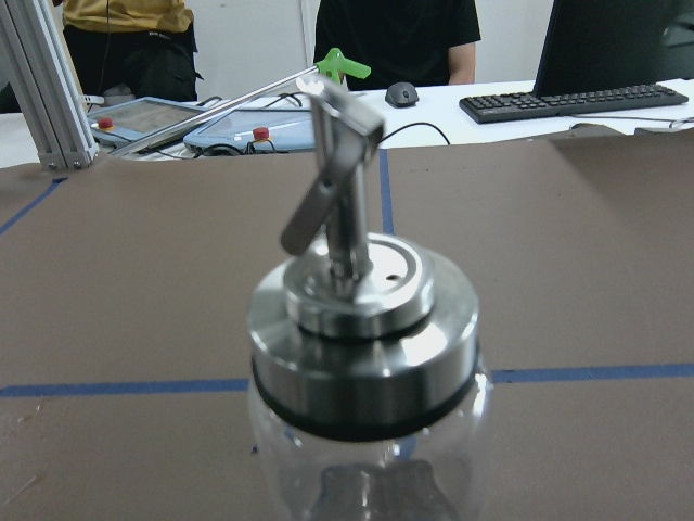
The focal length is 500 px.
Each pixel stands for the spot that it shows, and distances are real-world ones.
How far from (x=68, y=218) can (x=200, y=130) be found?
19.88 inches

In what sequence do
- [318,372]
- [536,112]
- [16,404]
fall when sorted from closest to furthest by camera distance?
[318,372] < [16,404] < [536,112]

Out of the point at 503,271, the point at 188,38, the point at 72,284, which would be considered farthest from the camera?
the point at 188,38

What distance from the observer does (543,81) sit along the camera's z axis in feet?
2.167

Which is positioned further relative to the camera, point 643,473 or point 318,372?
point 643,473

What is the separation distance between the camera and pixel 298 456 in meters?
0.171

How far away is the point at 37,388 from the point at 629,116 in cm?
106.1

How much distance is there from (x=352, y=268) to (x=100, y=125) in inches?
42.01

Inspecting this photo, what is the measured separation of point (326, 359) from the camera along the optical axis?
0.426 ft

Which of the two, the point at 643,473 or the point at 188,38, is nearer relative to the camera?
the point at 643,473

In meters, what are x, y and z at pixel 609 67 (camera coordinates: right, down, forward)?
(0.352, -0.257, 0.672)

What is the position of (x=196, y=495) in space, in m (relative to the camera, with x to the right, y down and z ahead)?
(-0.077, 0.120, 0.254)

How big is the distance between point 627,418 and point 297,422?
0.221 meters

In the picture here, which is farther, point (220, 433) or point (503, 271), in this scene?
point (503, 271)

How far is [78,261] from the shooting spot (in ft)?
1.505

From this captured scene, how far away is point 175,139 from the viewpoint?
1002 mm

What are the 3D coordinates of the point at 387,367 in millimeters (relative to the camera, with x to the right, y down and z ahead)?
(10, 28, 127)

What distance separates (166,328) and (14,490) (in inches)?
5.29

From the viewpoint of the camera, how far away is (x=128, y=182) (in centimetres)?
60.6

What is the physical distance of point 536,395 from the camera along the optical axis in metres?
0.294

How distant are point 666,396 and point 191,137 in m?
0.890

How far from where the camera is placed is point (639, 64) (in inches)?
26.95

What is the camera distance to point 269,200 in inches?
21.33
